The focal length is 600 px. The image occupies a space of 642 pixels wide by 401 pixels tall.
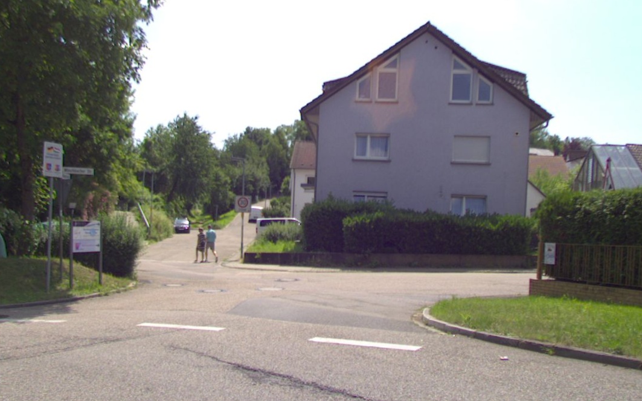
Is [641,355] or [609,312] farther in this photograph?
[609,312]

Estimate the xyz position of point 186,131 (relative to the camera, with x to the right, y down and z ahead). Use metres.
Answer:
(-17.34, -8.67, 77.78)

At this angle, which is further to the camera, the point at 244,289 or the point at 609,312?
the point at 244,289

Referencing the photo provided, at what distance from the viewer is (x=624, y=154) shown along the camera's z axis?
44.2 m

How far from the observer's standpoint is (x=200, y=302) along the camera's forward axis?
12.9 m

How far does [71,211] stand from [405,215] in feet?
45.6

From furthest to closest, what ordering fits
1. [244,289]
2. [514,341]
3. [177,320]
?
[244,289] > [177,320] > [514,341]

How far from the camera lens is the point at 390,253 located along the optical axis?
2477 cm

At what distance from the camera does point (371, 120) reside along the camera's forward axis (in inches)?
1180

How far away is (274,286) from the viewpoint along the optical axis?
661 inches

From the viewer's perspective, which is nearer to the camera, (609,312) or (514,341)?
(514,341)

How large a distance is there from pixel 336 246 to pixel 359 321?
16.7 metres

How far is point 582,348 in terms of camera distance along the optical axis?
680 cm

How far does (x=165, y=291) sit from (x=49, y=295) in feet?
9.93

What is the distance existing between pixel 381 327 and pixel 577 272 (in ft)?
17.4

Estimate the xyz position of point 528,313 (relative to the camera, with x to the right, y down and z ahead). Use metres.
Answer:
(3.08, 1.64, 9.04)

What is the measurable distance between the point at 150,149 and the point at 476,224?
62505mm

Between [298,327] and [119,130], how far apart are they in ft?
63.0

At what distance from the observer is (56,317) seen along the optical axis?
1061 cm

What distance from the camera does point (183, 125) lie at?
77081 millimetres

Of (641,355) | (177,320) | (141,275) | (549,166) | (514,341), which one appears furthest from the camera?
(549,166)

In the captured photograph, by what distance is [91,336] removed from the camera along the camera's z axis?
851cm

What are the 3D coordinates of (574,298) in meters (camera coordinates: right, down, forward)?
(4.81, 1.82, 11.66)
